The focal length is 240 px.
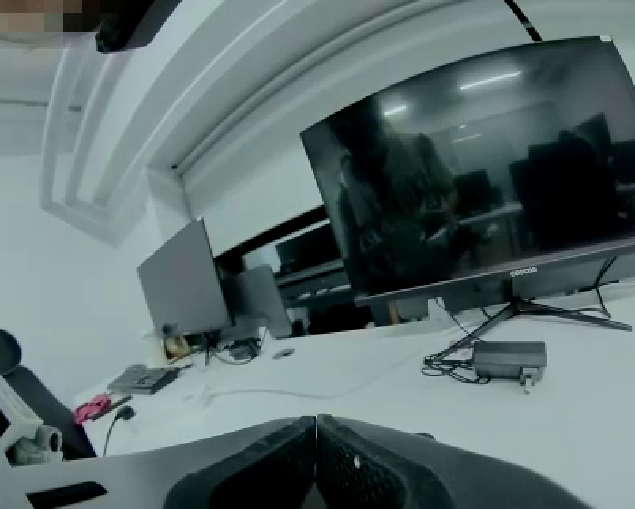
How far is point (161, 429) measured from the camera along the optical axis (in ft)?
1.11

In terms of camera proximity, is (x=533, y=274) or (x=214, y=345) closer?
(x=533, y=274)

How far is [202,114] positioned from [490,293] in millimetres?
1266

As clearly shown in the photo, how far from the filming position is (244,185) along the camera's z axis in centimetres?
107.7

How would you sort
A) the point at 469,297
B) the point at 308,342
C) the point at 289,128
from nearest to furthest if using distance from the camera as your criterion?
the point at 469,297 → the point at 308,342 → the point at 289,128

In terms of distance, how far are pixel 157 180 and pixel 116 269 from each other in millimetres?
851

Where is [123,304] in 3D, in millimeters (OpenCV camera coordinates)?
(-1443, 308, 1450)

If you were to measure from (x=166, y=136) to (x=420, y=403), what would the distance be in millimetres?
1399

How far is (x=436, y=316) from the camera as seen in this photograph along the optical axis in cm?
48.8

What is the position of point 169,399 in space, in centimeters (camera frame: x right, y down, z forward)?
(-39.0, 35.8, 47.9)

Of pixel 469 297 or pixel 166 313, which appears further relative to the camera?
pixel 166 313

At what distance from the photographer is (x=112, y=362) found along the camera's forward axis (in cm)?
124.8

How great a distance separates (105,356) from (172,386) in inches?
50.25

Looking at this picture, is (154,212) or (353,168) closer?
(353,168)

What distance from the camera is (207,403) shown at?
0.41 metres

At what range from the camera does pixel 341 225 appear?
44.6cm

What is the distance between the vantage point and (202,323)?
2.487ft

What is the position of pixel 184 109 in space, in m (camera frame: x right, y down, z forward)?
(-0.583, -0.671, 0.944)

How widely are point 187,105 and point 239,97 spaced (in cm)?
23.1

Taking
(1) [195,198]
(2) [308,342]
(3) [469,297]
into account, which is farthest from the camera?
(1) [195,198]

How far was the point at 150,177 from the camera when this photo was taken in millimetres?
1170

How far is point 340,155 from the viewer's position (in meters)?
0.42

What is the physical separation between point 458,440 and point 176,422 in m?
0.49
